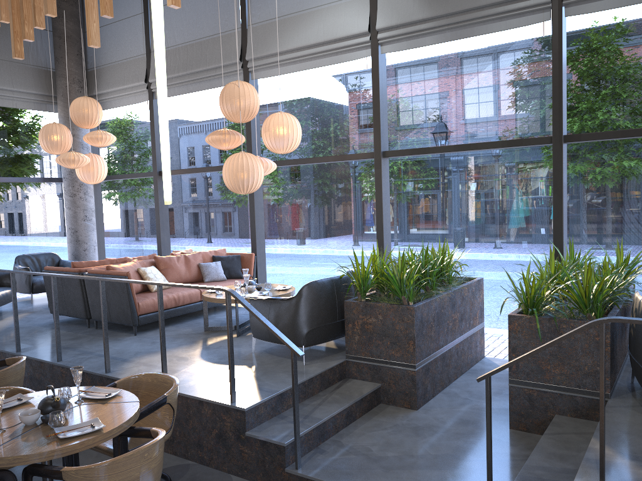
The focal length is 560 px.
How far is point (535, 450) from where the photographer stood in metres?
3.55

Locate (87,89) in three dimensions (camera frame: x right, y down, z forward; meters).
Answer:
(-4.17, -2.70, 9.92)

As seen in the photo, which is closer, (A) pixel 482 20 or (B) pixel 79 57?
(A) pixel 482 20

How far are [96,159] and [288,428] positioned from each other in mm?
6105

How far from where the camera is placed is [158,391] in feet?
13.5

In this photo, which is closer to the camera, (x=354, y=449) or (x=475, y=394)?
(x=354, y=449)

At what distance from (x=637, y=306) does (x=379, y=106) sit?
3.91 meters

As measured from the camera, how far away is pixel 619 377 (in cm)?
432

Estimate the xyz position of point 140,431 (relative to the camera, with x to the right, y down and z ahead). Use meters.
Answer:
(-1.06, 1.12, 3.27)

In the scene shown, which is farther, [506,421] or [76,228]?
[76,228]

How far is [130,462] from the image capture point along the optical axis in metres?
2.82

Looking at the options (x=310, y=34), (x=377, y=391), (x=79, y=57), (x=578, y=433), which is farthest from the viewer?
(x=79, y=57)

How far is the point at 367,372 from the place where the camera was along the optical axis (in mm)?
5000

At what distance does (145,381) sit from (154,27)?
2.64 metres

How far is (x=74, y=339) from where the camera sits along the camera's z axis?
20.6ft

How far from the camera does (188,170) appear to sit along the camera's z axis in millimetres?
8757

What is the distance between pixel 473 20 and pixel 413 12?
0.72 metres

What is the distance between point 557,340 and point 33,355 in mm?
5028

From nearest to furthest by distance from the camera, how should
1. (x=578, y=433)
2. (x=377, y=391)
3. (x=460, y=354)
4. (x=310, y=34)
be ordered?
(x=578, y=433) → (x=377, y=391) → (x=460, y=354) → (x=310, y=34)

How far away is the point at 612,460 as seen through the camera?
3.02 metres

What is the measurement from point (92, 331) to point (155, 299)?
894 millimetres

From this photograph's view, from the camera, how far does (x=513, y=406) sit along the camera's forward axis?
14.1 ft

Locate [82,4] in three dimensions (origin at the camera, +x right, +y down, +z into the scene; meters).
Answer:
(-4.24, -4.21, 9.89)
